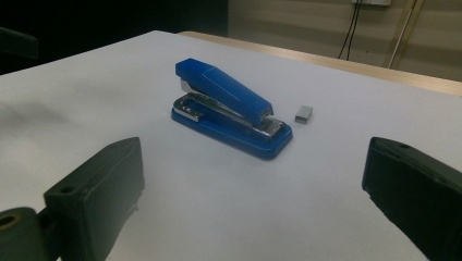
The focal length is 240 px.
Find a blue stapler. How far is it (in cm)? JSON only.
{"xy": [221, 110], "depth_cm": 23.7}
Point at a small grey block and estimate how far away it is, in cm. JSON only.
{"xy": [302, 116], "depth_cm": 24.9}
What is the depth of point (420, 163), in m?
0.067
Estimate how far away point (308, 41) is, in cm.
138.7
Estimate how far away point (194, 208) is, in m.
0.175
